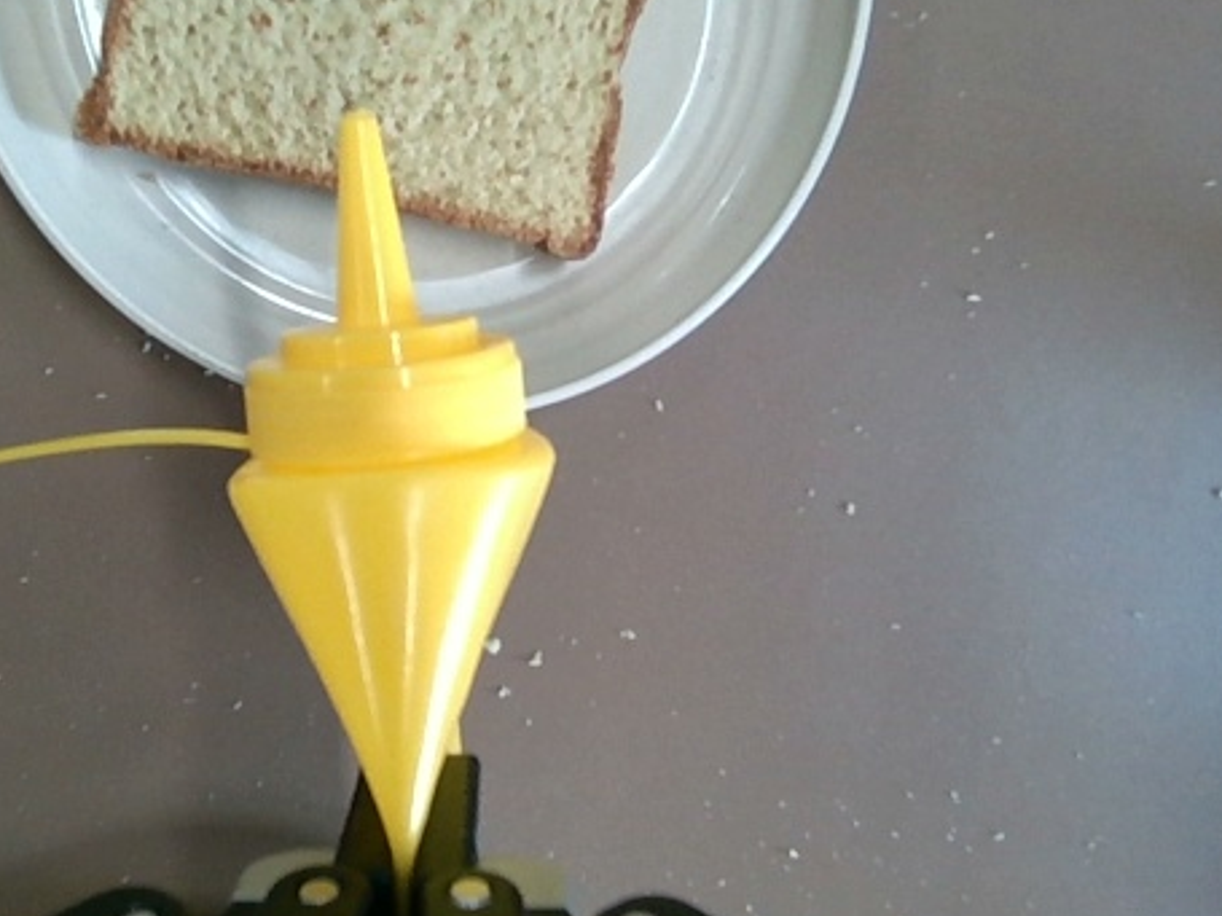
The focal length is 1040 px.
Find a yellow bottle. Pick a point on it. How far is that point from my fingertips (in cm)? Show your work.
Where the fingertips would meet: at (427, 818), depth ~ 16.4 cm
Yellow bottle: at (390, 487), depth ~ 13.7 cm
Ahead = object depth - fingertip depth = 13.7 - 16.4 = -2.7 cm
Right of the fingertips ~ -0.3 cm
Down from the fingertips ~ -5.4 cm
Total distance = sqrt(ahead**2 + right**2 + down**2) = sqrt((-2.7)**2 + (-0.3)**2 + (-5.4)**2) = 6.0 cm
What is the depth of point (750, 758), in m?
0.308
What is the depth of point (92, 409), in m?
0.249
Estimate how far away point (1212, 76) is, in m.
0.287
